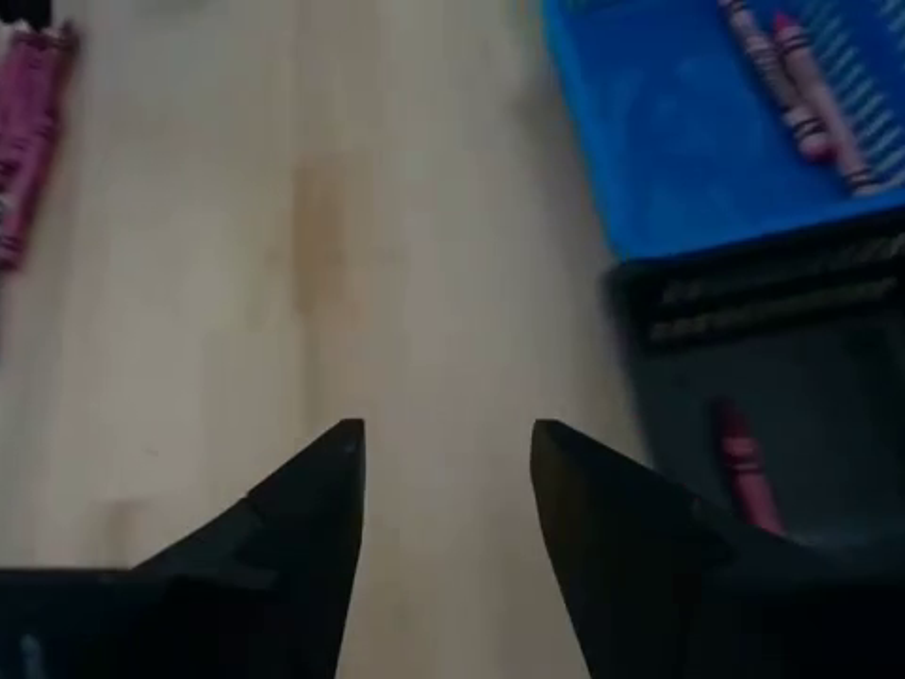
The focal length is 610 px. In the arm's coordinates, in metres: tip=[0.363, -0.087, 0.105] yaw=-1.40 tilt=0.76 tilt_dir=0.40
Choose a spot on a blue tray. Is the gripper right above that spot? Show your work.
Blue tray: pixel (707, 185)
Spot straight below the gripper: (501, 520)
Gap right in the image ≈ 0.084 m
Gap up in the image ≈ 0.116 m
Image right, in the arm's axes = (cos(yaw), sin(yaw)) = (cos(-1.40), sin(-1.40)) = (0.170, -0.985)
Image up, in the arm's axes = (-sin(yaw), cos(yaw)) = (0.985, 0.170)
Move = gap right × image right + gap up × image up = 0.084 × (0.170, -0.985) + 0.116 × (0.985, 0.170) = (0.129, -0.063) m
Goal = tip + move = (0.363, -0.087) + (0.129, -0.063) = (0.492, -0.150) m
Distance to move = √(0.129² + (-0.063)²) = 0.144 m
Lined up (within 0.02 m)? 0.144 ≥ 0.02, so no
